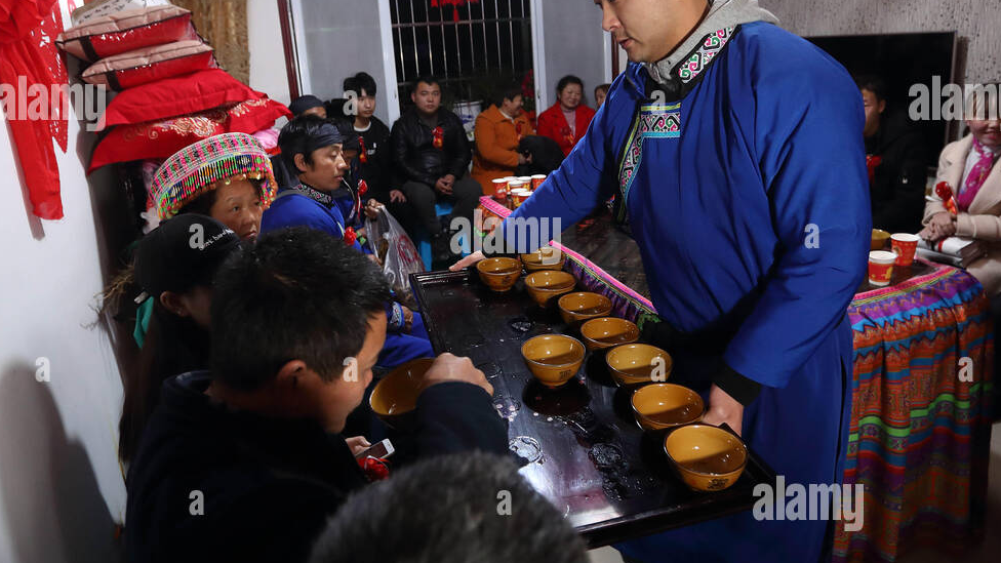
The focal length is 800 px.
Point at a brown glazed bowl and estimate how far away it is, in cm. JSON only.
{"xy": [706, 455], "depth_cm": 103.5}
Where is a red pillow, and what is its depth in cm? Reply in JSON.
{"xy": [182, 130], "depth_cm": 195.2}
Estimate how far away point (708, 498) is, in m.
0.967
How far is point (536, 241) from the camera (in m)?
1.656
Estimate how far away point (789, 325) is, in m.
1.120
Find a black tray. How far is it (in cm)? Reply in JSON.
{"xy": [570, 417], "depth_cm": 112.9}
